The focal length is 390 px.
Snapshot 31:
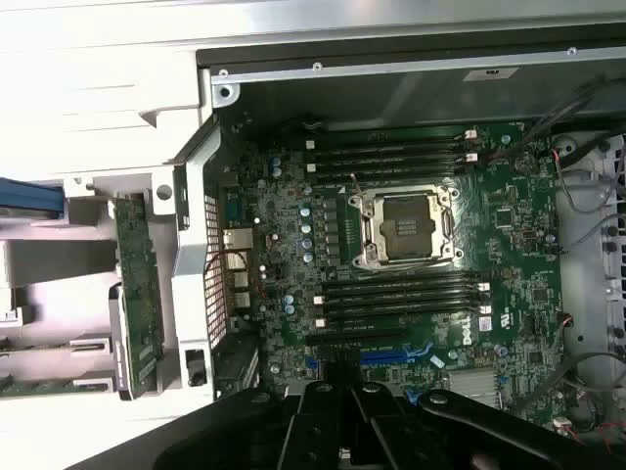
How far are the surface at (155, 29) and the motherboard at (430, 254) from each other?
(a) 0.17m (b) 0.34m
b
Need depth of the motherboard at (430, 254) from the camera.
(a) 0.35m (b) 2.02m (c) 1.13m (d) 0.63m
a
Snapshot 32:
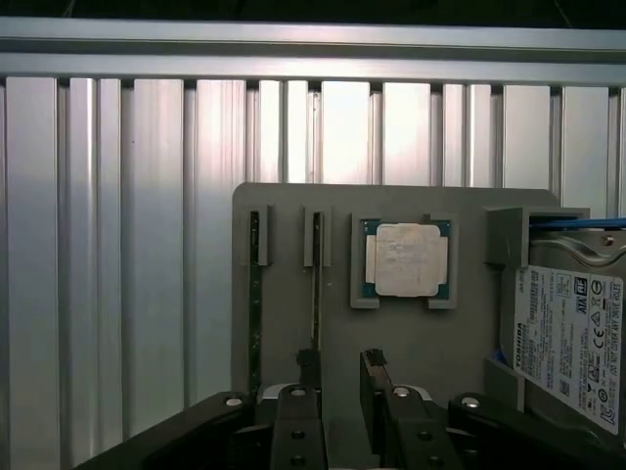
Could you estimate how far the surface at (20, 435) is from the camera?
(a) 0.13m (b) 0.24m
b
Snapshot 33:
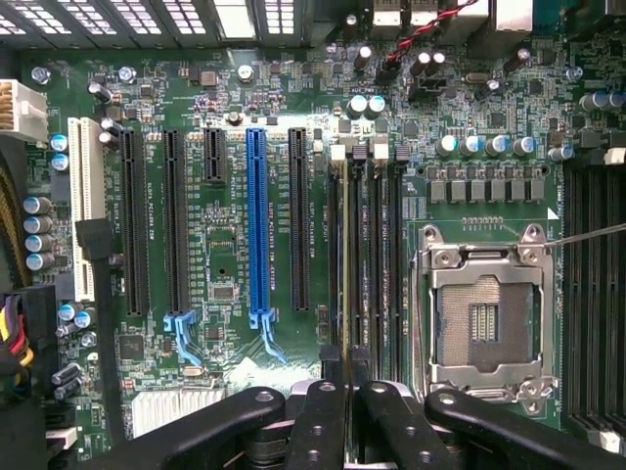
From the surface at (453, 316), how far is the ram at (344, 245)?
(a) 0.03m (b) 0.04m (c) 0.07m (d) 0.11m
c
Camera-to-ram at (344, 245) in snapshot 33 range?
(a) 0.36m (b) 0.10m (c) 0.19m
c
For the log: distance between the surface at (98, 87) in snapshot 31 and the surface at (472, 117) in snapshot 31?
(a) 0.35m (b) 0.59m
a
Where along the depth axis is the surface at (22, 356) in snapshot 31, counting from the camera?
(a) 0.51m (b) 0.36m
b
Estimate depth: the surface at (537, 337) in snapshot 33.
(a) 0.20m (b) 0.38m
a
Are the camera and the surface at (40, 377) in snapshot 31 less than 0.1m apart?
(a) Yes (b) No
b
